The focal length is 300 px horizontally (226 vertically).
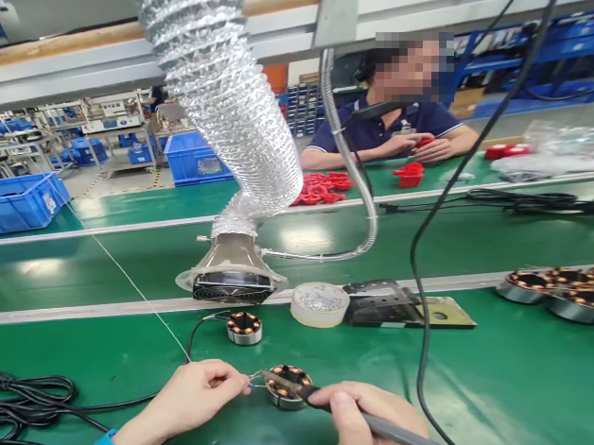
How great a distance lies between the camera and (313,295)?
560 millimetres

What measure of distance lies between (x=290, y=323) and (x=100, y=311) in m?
0.370

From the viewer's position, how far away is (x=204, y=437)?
30.2 cm

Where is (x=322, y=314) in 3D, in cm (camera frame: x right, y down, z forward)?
(4.0, 19.3, 50.1)

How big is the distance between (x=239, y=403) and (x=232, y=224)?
0.355 m

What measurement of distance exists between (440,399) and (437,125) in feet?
4.609

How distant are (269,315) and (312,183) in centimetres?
68.6

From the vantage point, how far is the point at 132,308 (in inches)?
19.52

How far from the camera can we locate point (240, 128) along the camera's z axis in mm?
311

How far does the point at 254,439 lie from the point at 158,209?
2.913 ft

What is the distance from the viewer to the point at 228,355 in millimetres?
421

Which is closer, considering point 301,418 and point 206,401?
point 206,401

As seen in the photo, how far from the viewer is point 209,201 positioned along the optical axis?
1080mm

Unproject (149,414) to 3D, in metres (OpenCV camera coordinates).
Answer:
(-0.132, 0.250, 0.235)

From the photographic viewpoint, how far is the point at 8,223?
2.578ft

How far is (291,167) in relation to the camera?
1.364ft

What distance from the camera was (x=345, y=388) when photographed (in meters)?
0.254

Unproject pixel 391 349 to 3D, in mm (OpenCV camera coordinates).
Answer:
(130, 241, 477)

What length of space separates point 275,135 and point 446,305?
44.8cm
